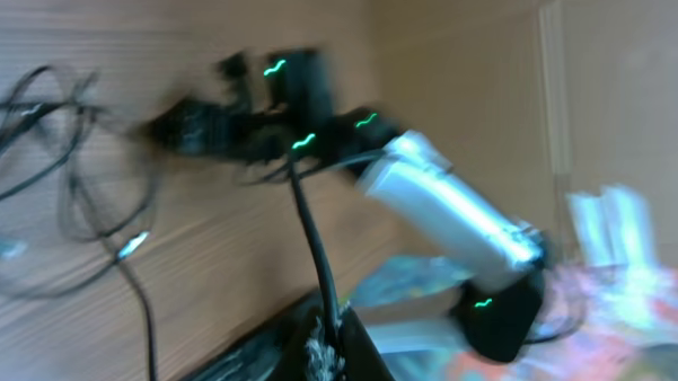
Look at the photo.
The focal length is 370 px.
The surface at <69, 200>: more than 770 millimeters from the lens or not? no
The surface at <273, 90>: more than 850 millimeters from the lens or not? no
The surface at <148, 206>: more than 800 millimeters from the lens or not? no
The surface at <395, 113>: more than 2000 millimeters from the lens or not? no
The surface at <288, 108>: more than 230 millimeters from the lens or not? yes
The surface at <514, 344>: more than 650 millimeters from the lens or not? no
